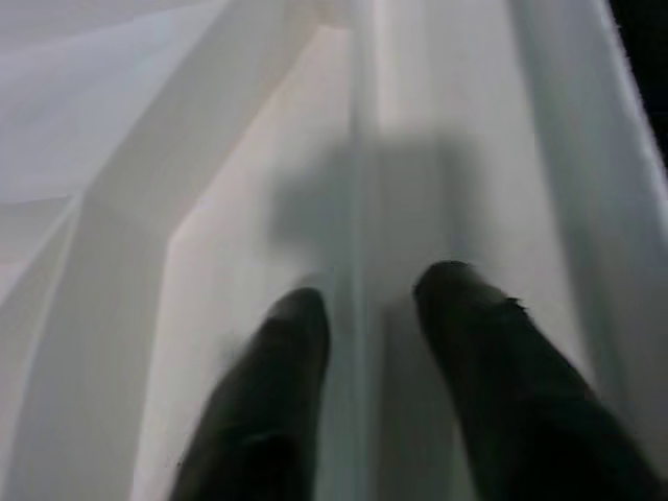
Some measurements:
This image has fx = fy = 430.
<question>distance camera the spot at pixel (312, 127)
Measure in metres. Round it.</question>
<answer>0.16 metres</answer>
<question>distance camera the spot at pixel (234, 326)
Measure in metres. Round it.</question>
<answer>0.13 metres</answer>
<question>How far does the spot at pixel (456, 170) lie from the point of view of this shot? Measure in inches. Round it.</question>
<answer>5 inches</answer>
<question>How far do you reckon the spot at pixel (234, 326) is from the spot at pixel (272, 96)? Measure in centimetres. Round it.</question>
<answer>9 centimetres</answer>
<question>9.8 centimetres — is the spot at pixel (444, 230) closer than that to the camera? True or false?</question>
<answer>False</answer>
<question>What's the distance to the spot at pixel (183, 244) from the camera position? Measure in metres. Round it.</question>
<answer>0.15 metres</answer>
